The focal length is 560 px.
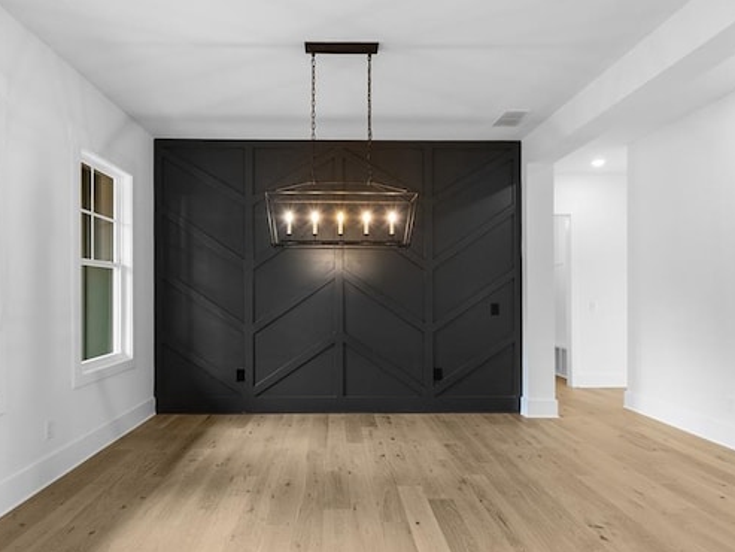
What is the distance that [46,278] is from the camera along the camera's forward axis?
11.8ft

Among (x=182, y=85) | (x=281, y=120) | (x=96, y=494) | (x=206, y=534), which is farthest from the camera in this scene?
(x=281, y=120)

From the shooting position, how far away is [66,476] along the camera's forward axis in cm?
373

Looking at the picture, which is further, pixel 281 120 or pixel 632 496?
pixel 281 120

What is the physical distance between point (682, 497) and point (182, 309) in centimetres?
466

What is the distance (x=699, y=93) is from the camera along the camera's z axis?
4797mm

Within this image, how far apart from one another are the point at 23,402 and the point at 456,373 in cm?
413

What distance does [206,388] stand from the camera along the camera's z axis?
5884mm

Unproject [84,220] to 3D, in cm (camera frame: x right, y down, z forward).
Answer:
(-232, -46, 447)

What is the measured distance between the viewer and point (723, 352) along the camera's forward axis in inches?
193

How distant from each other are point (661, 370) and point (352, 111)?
3.93m

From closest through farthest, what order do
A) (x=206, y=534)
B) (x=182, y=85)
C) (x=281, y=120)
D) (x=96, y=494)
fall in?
1. (x=206, y=534)
2. (x=96, y=494)
3. (x=182, y=85)
4. (x=281, y=120)

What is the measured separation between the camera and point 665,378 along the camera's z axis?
5645 millimetres

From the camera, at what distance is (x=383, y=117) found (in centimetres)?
521

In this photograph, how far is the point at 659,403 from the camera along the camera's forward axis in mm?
5705

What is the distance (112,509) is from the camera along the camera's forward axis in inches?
125

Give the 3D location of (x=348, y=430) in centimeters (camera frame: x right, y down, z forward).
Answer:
(-19, 144, 522)

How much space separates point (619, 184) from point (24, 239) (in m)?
7.09

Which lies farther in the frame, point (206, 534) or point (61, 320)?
point (61, 320)

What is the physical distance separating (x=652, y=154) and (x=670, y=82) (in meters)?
2.41

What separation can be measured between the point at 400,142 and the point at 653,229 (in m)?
2.73

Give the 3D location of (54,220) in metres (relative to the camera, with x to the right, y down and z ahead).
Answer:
(-2.13, -0.38, 3.70)

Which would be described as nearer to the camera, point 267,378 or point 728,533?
point 728,533
